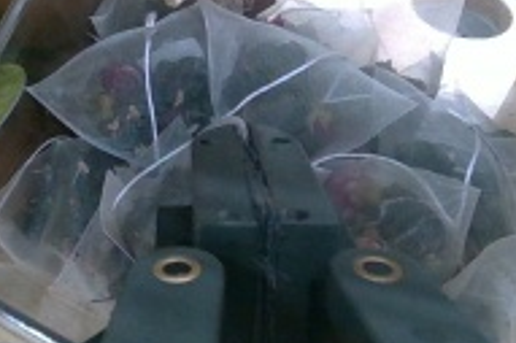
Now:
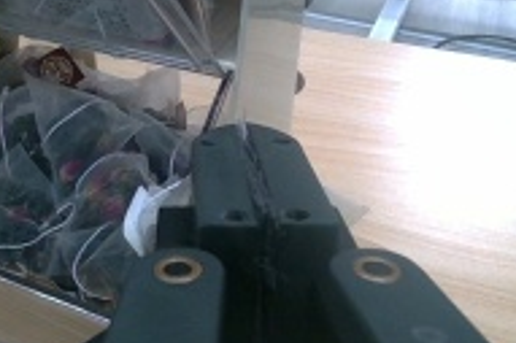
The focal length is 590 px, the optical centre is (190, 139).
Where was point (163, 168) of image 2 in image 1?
[446, 186]
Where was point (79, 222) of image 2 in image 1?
hidden
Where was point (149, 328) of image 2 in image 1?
on the gripper
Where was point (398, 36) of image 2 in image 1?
out of view
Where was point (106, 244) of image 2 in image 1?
hidden
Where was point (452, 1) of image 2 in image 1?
out of view
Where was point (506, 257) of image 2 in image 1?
out of view
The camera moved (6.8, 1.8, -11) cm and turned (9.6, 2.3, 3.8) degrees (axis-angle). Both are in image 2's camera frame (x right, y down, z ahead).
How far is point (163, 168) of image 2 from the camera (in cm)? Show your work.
In image 1: (446, 186)
Lens distortion: small
Corrected for the turn = (446, 186) rotated by (-9.6, -2.3, -3.8) degrees = (430, 269)
Disparity in x = 430 - 163 = 267 px
Pixels from centre = 430 - 190 = 240 px
Depth = (focal length × move right - pixels from centre × move ahead) / disparity = (590 × 6.8 - 240 × (-11)) / 267 = (4012 - (-2640)) / 267 = 6652 / 267 = 24.9 cm
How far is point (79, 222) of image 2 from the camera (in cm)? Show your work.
In image 1: hidden, so can't triangulate
Depth ≈ 23.5 cm
